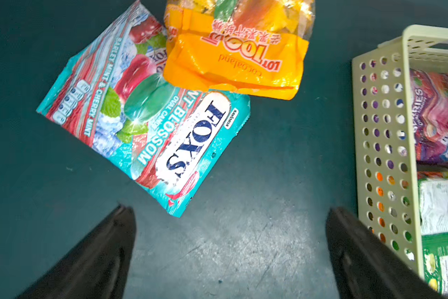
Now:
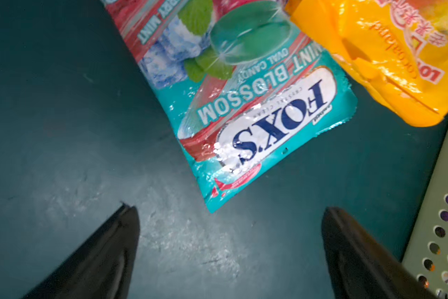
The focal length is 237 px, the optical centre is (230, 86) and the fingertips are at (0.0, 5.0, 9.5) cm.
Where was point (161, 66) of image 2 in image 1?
[104, 144]
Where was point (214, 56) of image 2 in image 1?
[132, 123]
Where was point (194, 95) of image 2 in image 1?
[131, 150]
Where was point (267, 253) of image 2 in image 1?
[235, 228]
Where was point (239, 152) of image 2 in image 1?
[174, 171]
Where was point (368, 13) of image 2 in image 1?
[212, 52]
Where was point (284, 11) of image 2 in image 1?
[163, 76]
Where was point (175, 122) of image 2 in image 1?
[127, 171]
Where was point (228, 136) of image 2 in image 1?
[162, 164]
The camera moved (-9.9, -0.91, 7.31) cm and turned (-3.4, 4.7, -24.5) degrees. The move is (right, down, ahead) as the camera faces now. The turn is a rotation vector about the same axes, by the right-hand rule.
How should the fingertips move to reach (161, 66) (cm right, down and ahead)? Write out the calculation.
In image 1: (104, 144)
Lens distortion: small
With the camera's turn undone = (104, 144) rotated by (3.4, -4.7, 24.5) degrees = (69, 68)
Disparity in x = 69 − 161 = -92 px
Pixels from centre = 69 − 230 = -161 px
Depth = (focal length × move right − pixels from centre × move ahead) / disparity = (237 × (-9.9) − (-161) × 7.31) / (-92) = (-2346.3 − (-1176.91)) / (-92) = -1169.39 / (-92) = 12.7 cm
Right of the camera = (x − centre x) × depth / focal length = (161 − 230) × 12.7 / 237 = -3.7 cm
Down from the camera = (y − centre y) × depth / focal length = (66 − 86) × 12.7 / 237 = -1.1 cm
From the fingertips = (right, down, depth) − fingertips = (-3.7, -1.1, 12.7) − (0.0, 5.0, 9.5) = (-3.7, -6.1, 3.2) cm
Is that point where the fingertips would close? no
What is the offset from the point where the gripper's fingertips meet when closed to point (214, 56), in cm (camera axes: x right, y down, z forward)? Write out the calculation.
In image 1: (132, 123)
Lens distortion: small
With the camera's turn undone = (132, 123) rotated by (3.4, -4.7, 24.5) degrees = (105, 61)
Disparity in x = 105 − 214 = -109 px
Pixels from centre = 105 − 230 = -125 px
Depth = (focal length × move right − pixels from centre × move ahead) / disparity = (237 × (-9.9) − (-125) × 7.31) / (-109) = (-2346.3 − (-913.75)) / (-109) = -1432.55 / (-109) = 13.1 cm
Right of the camera = (x − centre x) × depth / focal length = (214 − 230) × 13.1 / 237 = -0.9 cm
Down from the camera = (y − centre y) × depth / focal length = (56 − 86) × 13.1 / 237 = -1.7 cm
From the fingertips = (right, down, depth) − fingertips = (-0.9, -1.7, 13.1) − (0.0, 5.0, 9.5) = (-0.9, -6.7, 3.6) cm
Is that point where the fingertips would close? no
